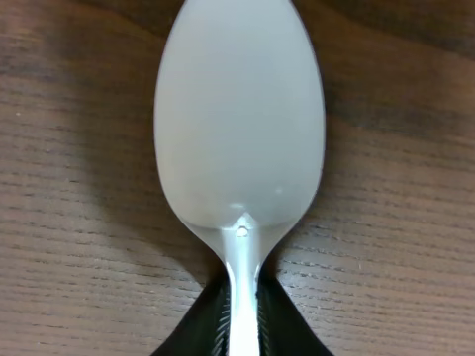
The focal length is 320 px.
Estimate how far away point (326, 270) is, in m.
0.093
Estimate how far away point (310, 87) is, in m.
0.067
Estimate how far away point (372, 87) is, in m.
0.069
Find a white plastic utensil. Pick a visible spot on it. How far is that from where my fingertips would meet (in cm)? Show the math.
Where the fingertips would meet: at (236, 292), depth ≈ 9.5 cm
White plastic utensil: at (240, 123), depth ≈ 6.9 cm
Forward = object depth - fingertip depth = 6.9 - 9.5 = -2.6 cm
Right of the fingertips ≈ 0.1 cm
Down from the fingertips ≈ -4.6 cm
Straight-line distance = √(forward² + right² + down²) = √((-2.6)² + 0.1² + (-4.6)²) = 5.3 cm
